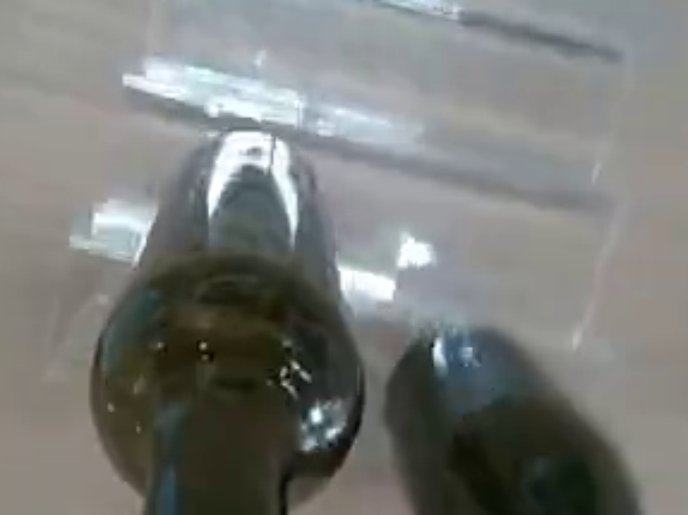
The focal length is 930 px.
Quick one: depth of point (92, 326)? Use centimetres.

About 60.8 centimetres from the camera.

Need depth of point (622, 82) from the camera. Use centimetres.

Roughly 60.5 centimetres from the viewpoint.

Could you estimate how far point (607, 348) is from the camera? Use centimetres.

I'd say 63.8 centimetres.

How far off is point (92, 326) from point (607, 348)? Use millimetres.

Straight line: 346 millimetres.

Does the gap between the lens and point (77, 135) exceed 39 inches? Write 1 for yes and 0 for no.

0

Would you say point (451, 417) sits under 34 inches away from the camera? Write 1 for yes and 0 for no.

1

